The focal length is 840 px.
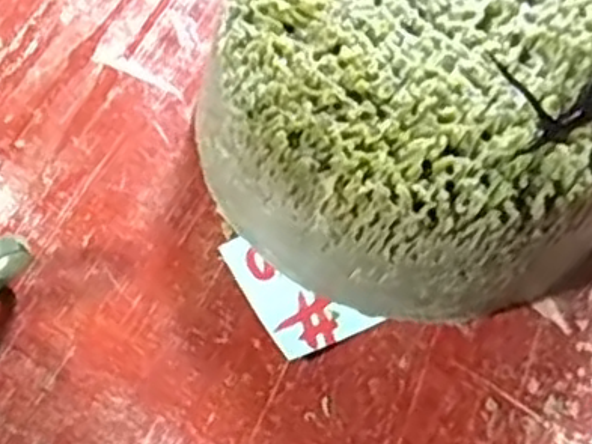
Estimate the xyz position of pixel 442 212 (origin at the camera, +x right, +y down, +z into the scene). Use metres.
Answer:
(0.030, -0.002, 0.184)

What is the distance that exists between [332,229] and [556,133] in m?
0.050

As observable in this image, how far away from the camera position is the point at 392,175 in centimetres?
18.5

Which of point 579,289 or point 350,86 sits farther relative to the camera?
point 579,289

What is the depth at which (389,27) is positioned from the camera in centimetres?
20.1

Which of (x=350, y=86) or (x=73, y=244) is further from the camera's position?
(x=73, y=244)

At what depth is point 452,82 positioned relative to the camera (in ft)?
0.637

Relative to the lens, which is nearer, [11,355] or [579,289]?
[11,355]

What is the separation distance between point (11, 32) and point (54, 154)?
0.046m

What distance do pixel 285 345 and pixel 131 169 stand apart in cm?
6.6

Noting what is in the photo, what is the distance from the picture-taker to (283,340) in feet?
0.680

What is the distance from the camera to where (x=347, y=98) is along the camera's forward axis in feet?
0.625

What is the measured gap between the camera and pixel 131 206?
0.738 ft

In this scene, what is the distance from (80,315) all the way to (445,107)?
0.329ft

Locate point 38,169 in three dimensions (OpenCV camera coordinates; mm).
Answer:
(-71, -15, 228)

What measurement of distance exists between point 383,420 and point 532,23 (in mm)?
97

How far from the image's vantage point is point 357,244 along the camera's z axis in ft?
0.638

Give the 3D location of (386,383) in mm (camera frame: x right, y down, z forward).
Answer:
(22, 39, 206)

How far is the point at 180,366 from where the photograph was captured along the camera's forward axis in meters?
0.204

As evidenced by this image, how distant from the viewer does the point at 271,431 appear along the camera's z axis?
7.79 inches

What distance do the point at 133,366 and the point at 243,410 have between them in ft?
0.096
